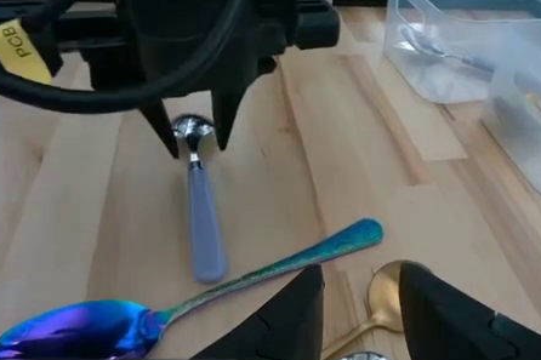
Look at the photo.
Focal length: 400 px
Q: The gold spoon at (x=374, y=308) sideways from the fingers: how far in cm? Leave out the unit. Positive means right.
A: +1.4
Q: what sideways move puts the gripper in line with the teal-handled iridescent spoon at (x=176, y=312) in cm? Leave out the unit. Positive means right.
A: -9.2
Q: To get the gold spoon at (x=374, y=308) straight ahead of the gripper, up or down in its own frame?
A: down
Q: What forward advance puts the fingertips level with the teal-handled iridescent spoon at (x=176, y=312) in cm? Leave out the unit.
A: 7.8
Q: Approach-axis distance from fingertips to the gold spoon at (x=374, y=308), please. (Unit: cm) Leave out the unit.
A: 9.1
